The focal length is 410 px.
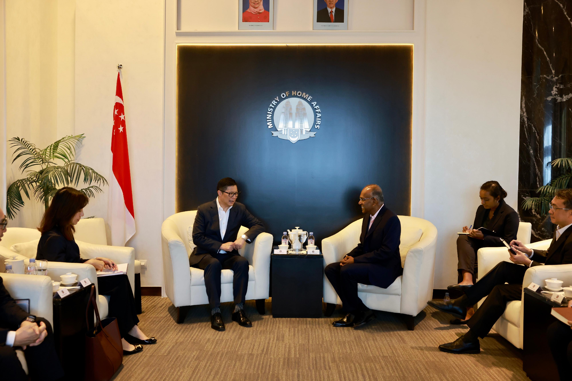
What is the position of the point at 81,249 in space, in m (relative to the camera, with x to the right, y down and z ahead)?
(-1.90, 0.55, 3.83)

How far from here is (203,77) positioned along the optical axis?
4906 millimetres

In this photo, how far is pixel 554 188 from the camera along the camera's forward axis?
15.0 ft

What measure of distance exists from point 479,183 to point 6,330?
465cm

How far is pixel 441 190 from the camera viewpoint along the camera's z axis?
482 centimetres

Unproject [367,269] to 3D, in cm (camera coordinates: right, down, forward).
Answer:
(76, 73, 382)

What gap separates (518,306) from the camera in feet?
10.1

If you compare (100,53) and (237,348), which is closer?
(237,348)

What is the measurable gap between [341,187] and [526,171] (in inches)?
86.7

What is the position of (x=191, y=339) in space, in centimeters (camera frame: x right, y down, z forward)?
(-81, 129, 355)

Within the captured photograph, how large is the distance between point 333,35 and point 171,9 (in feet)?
6.33

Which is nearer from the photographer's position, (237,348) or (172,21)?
(237,348)

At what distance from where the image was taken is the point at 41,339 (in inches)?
87.7

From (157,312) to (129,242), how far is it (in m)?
1.07

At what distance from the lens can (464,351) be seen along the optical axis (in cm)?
326

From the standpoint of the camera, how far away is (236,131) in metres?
4.93

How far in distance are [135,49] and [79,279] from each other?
3.03 meters

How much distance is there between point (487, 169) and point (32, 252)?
478 centimetres

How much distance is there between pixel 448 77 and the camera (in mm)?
4805

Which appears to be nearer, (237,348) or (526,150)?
(237,348)

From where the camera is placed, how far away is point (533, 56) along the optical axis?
484cm
